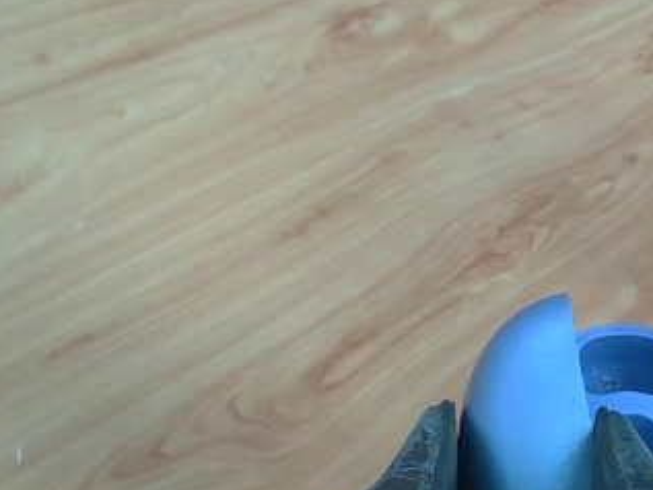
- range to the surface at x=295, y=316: 49.0 centimeters
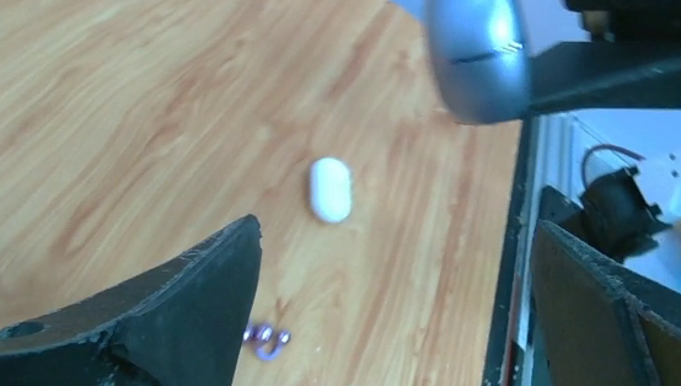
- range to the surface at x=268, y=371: 41.6 centimeters
